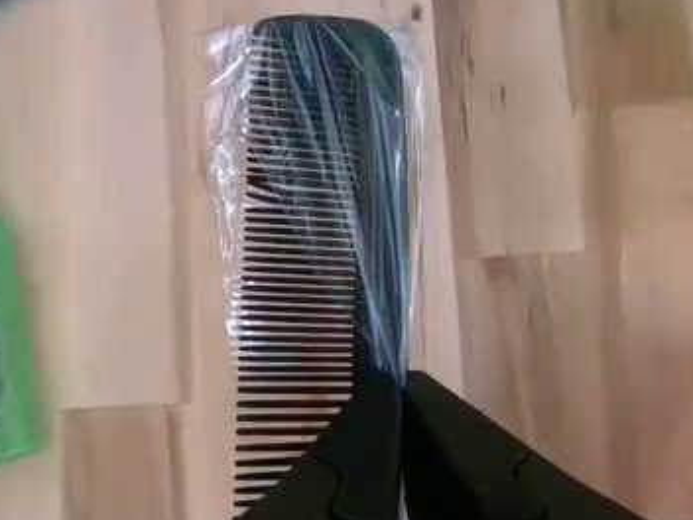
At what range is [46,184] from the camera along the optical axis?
0.756ft

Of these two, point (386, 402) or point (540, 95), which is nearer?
point (386, 402)

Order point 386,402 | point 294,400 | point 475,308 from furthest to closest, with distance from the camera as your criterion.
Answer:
1. point 475,308
2. point 294,400
3. point 386,402

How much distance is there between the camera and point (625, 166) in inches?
8.78

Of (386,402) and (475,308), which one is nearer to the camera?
(386,402)

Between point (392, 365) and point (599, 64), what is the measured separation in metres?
0.169

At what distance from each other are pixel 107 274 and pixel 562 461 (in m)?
0.167

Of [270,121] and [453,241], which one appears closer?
[270,121]

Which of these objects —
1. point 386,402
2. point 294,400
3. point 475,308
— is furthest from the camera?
point 475,308

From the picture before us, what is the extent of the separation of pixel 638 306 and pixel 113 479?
18.8 centimetres

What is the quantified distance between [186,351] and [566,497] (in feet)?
0.575

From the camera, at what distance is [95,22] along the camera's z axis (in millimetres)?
238

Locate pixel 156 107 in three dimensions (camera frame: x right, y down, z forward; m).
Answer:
(-0.069, -0.055, 0.234)

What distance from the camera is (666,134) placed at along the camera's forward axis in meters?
0.223

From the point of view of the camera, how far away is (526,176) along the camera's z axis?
0.224 meters

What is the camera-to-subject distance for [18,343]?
0.662ft

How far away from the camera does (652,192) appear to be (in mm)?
221

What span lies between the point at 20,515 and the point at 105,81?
154 millimetres

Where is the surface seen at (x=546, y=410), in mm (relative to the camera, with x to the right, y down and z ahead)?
(66, 50, 209)

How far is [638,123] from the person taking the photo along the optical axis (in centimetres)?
22.5

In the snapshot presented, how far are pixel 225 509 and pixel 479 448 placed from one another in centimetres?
15.8

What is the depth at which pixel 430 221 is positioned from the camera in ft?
0.724

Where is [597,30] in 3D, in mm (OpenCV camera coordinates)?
(89, -81, 229)
